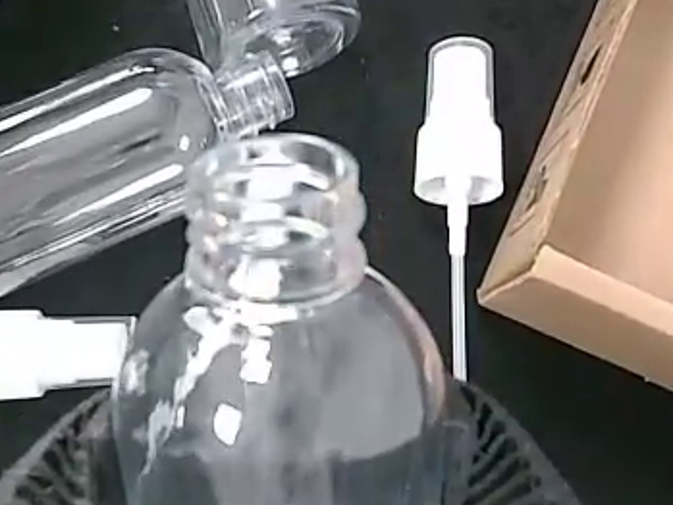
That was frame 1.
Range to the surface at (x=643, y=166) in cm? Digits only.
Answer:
25.0
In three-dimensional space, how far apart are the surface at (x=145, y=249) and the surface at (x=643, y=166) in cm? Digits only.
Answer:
14.0
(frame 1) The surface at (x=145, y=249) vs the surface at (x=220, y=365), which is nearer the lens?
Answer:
surface at (x=220, y=365)
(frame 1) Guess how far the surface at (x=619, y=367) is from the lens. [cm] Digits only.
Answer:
24.2
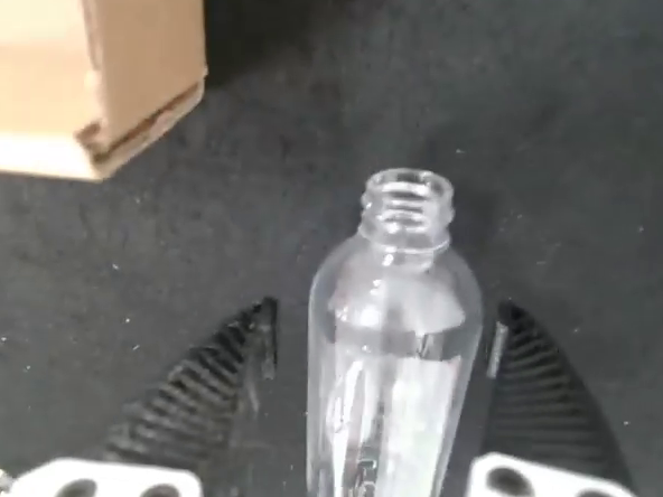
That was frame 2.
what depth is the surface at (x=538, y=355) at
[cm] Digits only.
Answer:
10.7
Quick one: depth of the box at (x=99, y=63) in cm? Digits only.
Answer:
7.4
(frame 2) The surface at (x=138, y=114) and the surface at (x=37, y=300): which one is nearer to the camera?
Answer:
surface at (x=138, y=114)
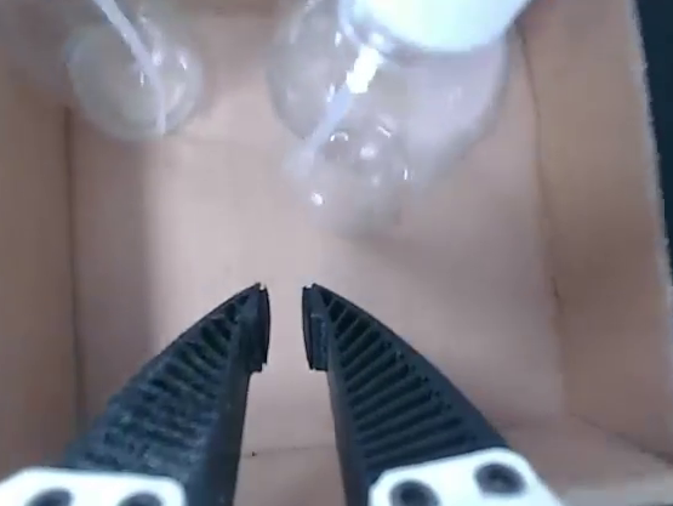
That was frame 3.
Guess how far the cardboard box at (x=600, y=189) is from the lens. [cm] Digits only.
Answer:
15.1
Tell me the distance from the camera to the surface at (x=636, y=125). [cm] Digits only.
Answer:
13.6
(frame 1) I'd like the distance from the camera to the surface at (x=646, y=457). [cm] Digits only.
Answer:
23.8
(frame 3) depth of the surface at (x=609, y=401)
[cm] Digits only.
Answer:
15.6
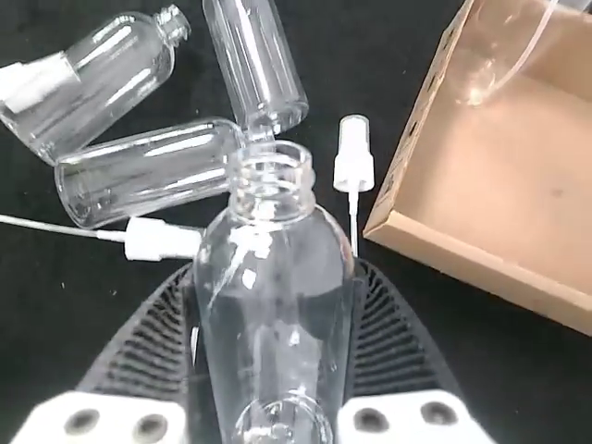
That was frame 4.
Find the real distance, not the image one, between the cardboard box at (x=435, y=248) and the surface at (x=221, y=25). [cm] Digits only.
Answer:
16.7
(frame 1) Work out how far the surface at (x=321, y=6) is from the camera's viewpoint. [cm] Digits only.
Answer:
21.8
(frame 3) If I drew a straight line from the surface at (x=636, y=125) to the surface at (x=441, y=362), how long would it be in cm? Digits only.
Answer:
8.4
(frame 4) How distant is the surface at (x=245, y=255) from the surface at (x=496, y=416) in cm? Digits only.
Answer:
20.9
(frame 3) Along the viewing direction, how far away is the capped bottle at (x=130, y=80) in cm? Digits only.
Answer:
16.8
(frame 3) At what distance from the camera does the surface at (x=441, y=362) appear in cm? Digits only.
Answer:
17.0
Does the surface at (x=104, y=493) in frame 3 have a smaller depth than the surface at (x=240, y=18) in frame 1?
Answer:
yes
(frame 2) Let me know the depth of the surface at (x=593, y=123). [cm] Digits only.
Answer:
11.6
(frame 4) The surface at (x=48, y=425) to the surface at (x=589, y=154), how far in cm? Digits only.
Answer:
31.1
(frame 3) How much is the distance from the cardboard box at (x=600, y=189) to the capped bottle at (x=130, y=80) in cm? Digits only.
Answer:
14.1
